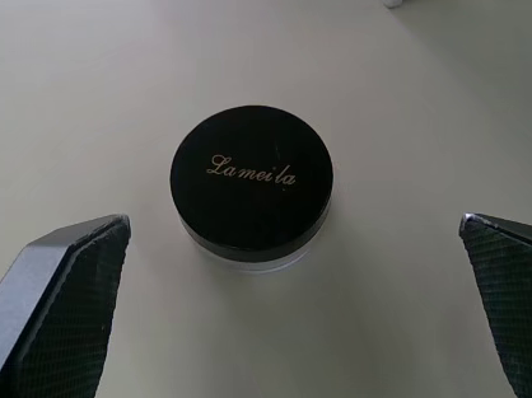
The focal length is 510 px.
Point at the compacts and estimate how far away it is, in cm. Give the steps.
Location: (252, 186)
Edge pixels: (169, 184), (332, 184)
Span in pixels = 332 − 169 = 163 px
True span ≈ 5.0 cm
Distance from the camera = focal length × true span ÷ span in pixels = 510 × 5.0 ÷ 163 = 15.6 cm
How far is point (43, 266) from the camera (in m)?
0.071
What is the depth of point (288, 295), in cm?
16.3
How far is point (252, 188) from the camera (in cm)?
15.3
